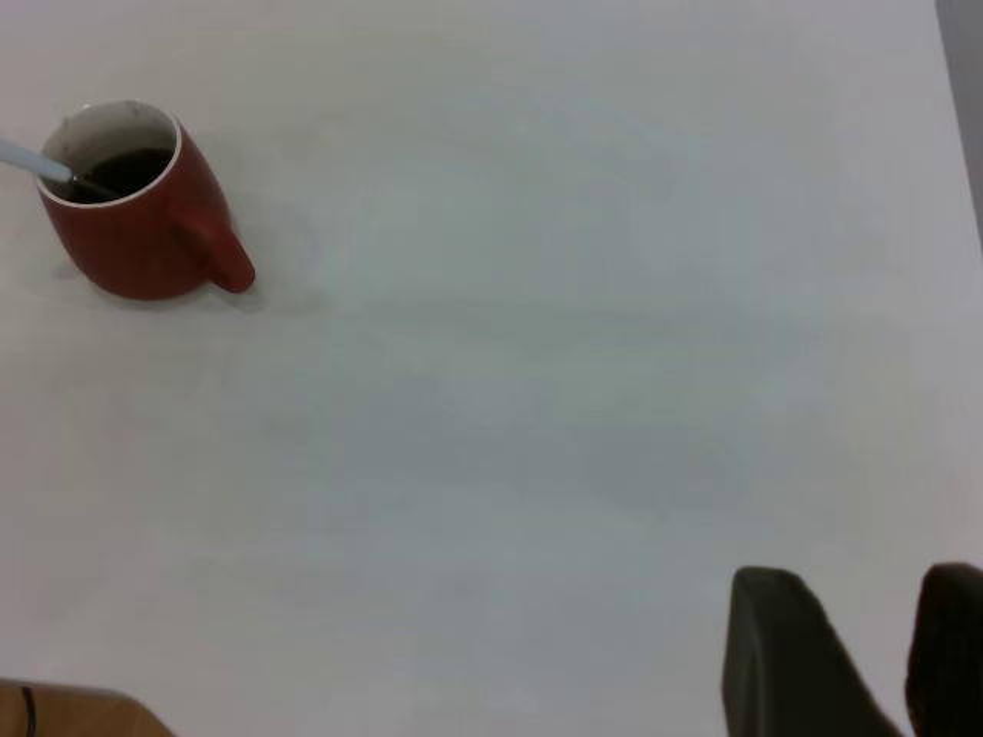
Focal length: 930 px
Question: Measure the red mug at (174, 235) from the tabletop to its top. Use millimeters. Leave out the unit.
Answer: 92

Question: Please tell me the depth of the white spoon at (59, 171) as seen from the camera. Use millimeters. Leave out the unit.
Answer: 528

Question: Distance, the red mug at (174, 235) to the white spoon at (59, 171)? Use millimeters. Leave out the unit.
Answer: 72

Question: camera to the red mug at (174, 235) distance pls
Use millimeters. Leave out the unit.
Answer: 530

